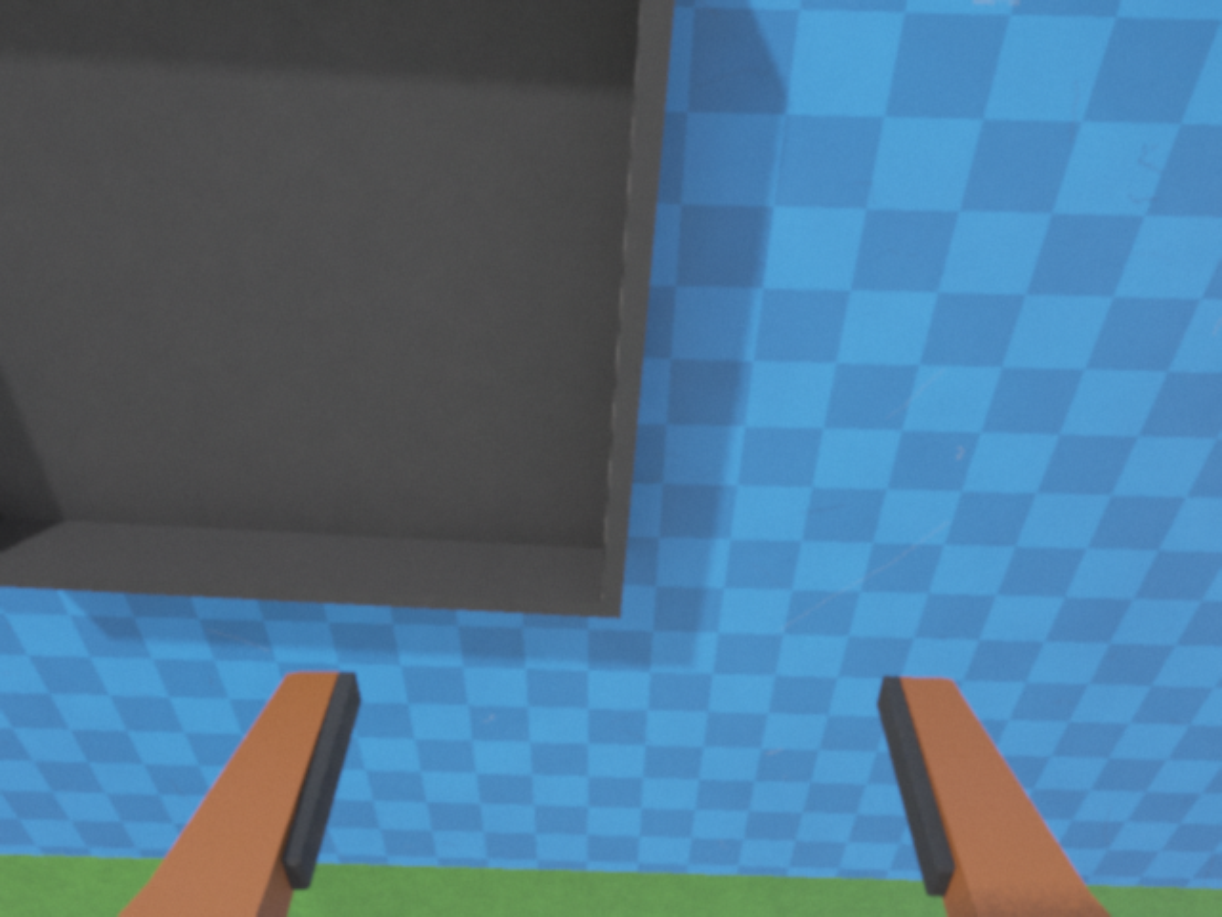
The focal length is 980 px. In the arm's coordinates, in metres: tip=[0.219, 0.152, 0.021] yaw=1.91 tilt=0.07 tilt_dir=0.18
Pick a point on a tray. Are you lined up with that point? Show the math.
Tray: at (327, 297)
Spot straight below the gripper: (625, 283)
Gap right in the image ≈ -0.075 m
Gap up in the image ≈ -0.018 m
Image right, in the arm's axes = (cos(yaw), sin(yaw)) = (cos(1.91), sin(1.91)) = (-0.333, 0.943)
Image up, in the arm's axes = (-sin(yaw), cos(yaw)) = (-0.943, -0.333)
Move = gap right * image right + gap up * image up = -0.075 * (-0.333, 0.943) + (-0.018) * (-0.943, -0.333) = (0.042, -0.065) m
Goal = tip + move = (0.219, 0.152) + (0.042, -0.065) = (0.261, 0.087) m
Distance to move = sqrt(0.042^2 + (-0.065)^2) = 0.077 m
Lined up (within 0.02 m)? 0.077 >= 0.02, so no
